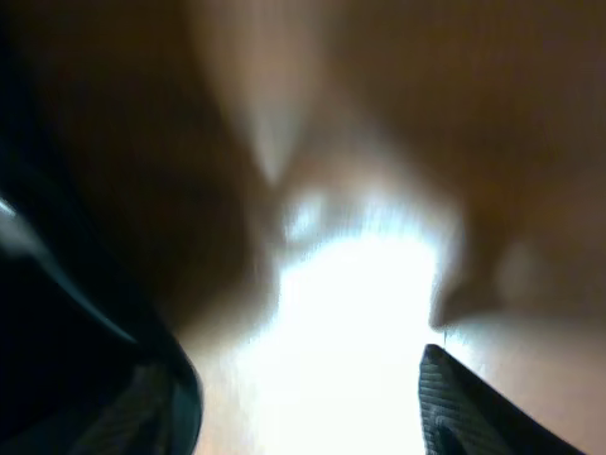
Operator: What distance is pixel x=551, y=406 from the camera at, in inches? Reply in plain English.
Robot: The camera sees pixel x=551, y=406 at a depth of 4 inches.
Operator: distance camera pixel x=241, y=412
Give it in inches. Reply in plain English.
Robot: The distance from the camera to pixel x=241, y=412 comes out to 5 inches.
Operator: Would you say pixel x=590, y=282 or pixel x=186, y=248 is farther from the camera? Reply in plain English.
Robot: From the camera's viewpoint, the farther of pixel x=590, y=282 and pixel x=186, y=248 is pixel x=186, y=248.
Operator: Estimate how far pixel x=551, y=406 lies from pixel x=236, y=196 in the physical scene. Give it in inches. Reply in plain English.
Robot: From pixel x=236, y=196 to pixel x=551, y=406 it is 4 inches.
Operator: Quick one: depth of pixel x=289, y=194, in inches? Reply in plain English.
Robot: The camera is separated from pixel x=289, y=194 by 4 inches.
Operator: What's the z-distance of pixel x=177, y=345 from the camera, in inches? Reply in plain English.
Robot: Measured from the camera, pixel x=177, y=345 is 5 inches away.
